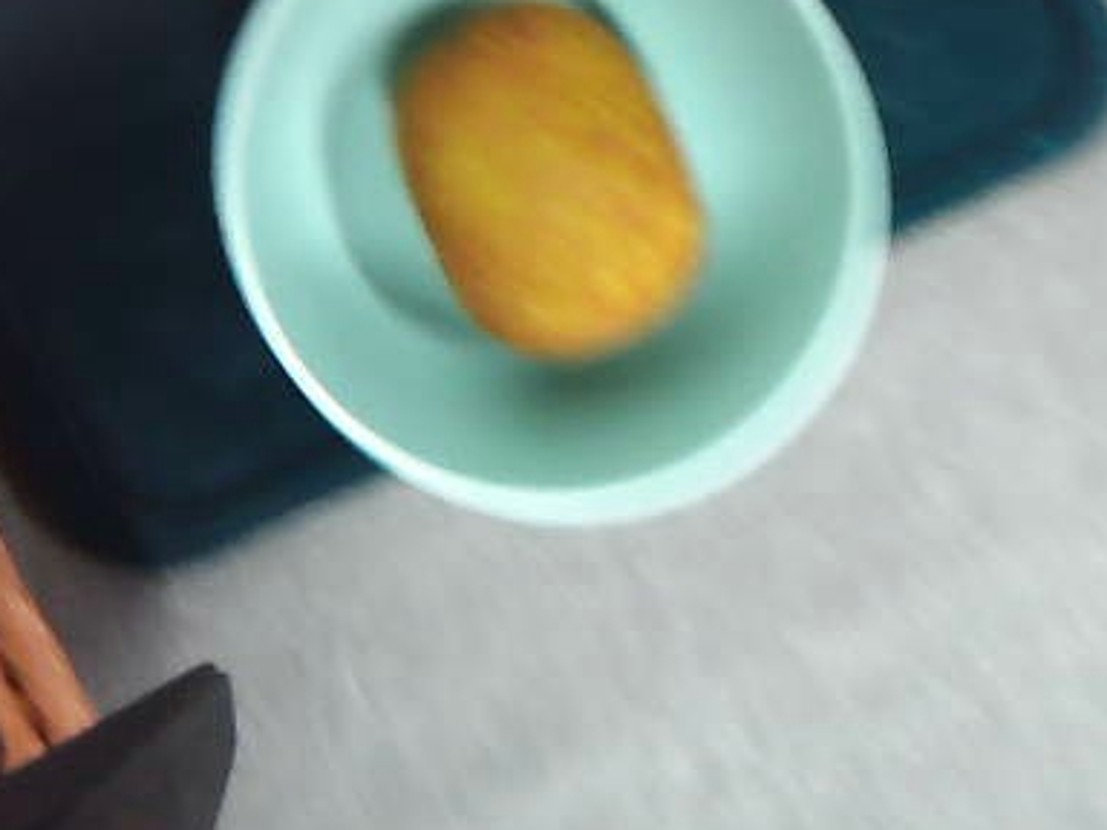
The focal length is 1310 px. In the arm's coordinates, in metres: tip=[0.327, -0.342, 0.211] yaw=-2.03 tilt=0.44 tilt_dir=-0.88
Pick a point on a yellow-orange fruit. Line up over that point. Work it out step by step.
Yellow-orange fruit: at (552, 177)
Spot straight below the gripper: (557, 537)
Error right in the picture: about -0.005 m
Error up in the picture: about 0.075 m
Picture right, in the arm's axes = (cos(yaw), sin(yaw)) = (cos(-2.03), sin(-2.03)) = (-0.443, -0.896)
Picture up, in the arm's axes = (-sin(yaw), cos(yaw)) = (0.896, -0.443)
Move = error right * picture right + error up * picture up = -0.005 * (-0.443, -0.896) + 0.075 * (0.896, -0.443) = (0.069, -0.029) m
New position = tip + move = (0.327, -0.342) + (0.069, -0.029) = (0.396, -0.371) m
Distance to move = sqrt(0.069^2 + (-0.029)^2) = 0.075 m
Lined up before moving (within 0.02 m)? 0.075 >= 0.02, so no
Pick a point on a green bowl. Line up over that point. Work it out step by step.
Green bowl: at (762, 393)
Spot straight below the gripper: (557, 537)
Error right in the picture: about 0.037 m
Error up in the picture: about 0.032 m
Picture right, in the arm's axes = (cos(yaw), sin(yaw)) = (cos(-2.03), sin(-2.03)) = (-0.443, -0.896)
Picture up, in the arm's axes = (-sin(yaw), cos(yaw)) = (0.896, -0.443)
Move = error right * picture right + error up * picture up = 0.037 * (-0.443, -0.896) + 0.032 * (0.896, -0.443) = (0.012, -0.047) m
New position = tip + move = (0.327, -0.342) + (0.012, -0.047) = (0.339, -0.389) m
Distance to move = sqrt(0.012^2 + (-0.047)^2) = 0.049 m
Lined up before moving (within 0.02 m)? 0.049 >= 0.02, so no
